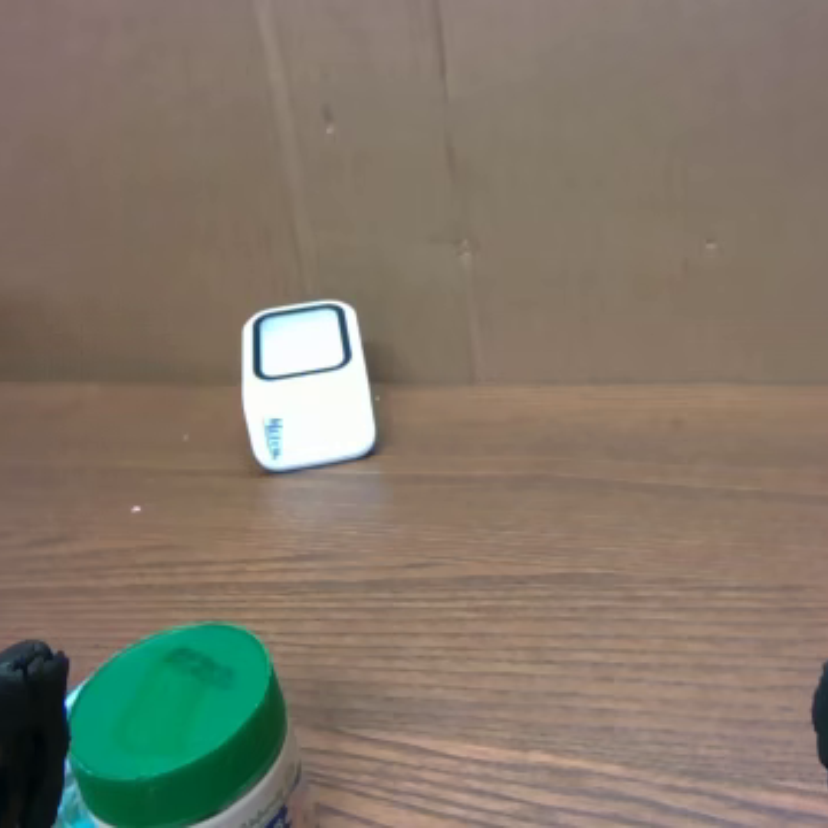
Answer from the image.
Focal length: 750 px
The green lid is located one hundred seventy-one millimetres from the end effector's fingertips.
